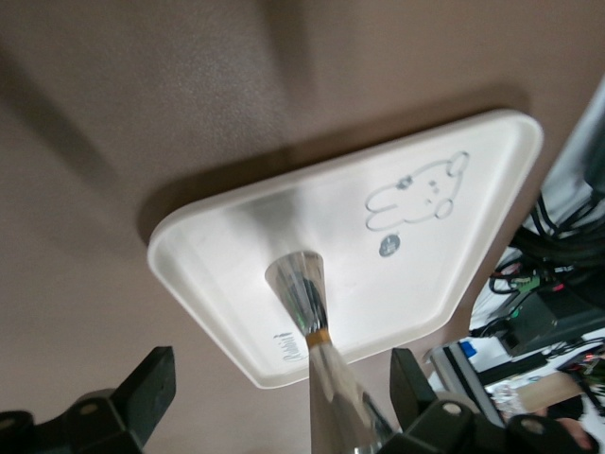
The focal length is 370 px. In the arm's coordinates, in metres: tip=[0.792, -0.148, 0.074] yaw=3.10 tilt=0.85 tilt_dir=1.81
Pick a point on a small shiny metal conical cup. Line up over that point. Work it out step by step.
Small shiny metal conical cup: at (347, 425)
Spot straight below the gripper: (245, 241)
Offset right in the image ≈ 0.020 m
Offset up in the image ≈ -0.011 m
Image right, in the arm's axes = (cos(yaw), sin(yaw)) = (cos(3.10), sin(3.10)) = (-0.999, 0.042)
Image up, in the arm's axes = (-sin(yaw), cos(yaw)) = (-0.042, -0.999)
Move = offset right × image right + offset up × image up = 0.020 × (-0.999, 0.042) + (-0.011) × (-0.042, -0.999) = (-0.020, 0.012) m
New position = tip + move = (0.792, -0.148) + (-0.020, 0.012) = (0.772, -0.136) m
Distance to move = √((-0.020)² + 0.012²) = 0.023 m
Lined up already (within 0.02 m)? 0.023 ≥ 0.02, so no
